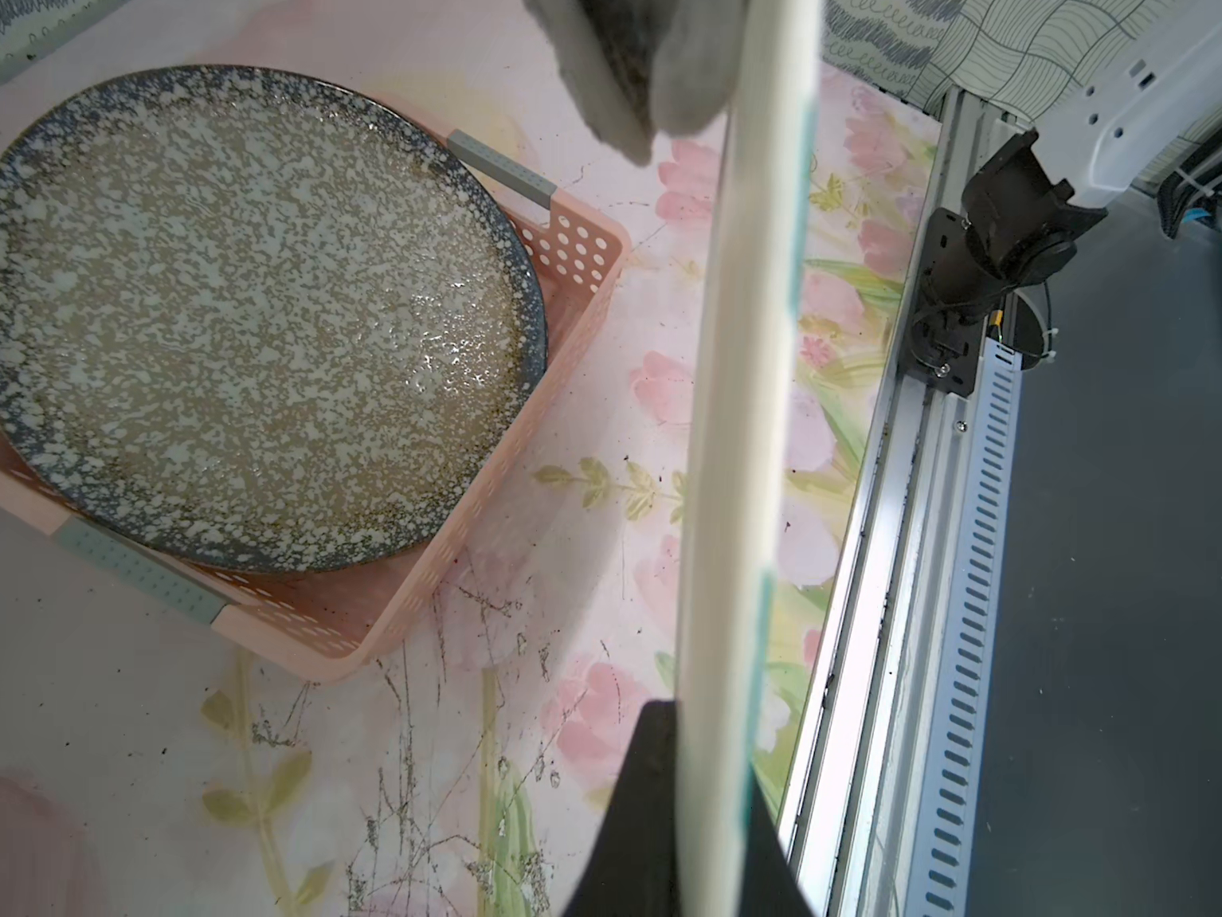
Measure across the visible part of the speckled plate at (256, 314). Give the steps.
Real size ~ 26.4 cm
Opposite edges: (101, 522), (379, 104)
Apparent size = sqrt((379 - 101)**2 + (522 - 104)**2) = 502 px
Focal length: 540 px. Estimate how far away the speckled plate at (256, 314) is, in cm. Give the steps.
Depth = focal length * real size / apparent size = 540 * 26.4 / 502 = 28.4 cm
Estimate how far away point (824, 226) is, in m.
0.521
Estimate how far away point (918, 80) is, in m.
0.662
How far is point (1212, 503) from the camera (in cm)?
48.6
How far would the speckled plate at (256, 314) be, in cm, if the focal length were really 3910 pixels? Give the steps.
Depth = focal length * real size / apparent size = 3910 * 26.4 / 502 = 205.6 cm
